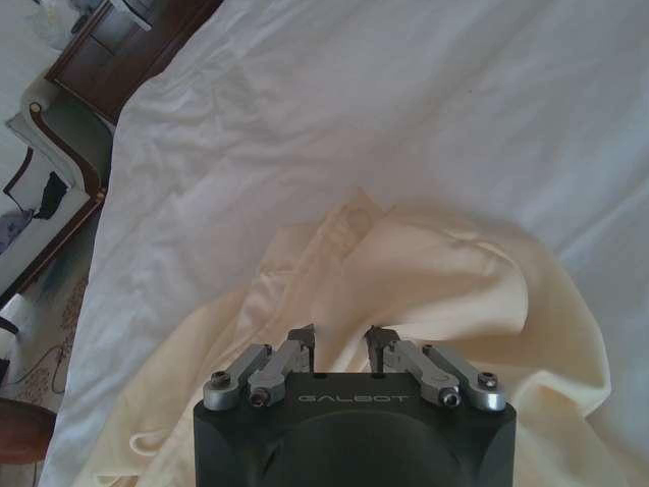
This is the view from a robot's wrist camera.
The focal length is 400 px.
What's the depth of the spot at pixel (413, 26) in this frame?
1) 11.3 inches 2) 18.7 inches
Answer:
2
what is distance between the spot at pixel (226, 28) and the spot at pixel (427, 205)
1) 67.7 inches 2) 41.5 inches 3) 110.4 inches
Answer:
2
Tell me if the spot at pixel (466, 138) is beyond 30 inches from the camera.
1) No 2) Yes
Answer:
1
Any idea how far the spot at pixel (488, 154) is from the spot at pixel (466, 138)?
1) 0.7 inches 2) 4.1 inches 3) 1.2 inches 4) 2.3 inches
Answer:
3
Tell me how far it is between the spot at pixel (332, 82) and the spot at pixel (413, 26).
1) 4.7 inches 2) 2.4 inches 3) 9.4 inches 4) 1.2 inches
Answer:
1
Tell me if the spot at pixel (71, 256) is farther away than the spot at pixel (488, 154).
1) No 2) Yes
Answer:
2
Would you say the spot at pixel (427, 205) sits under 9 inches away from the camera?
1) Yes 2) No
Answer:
2
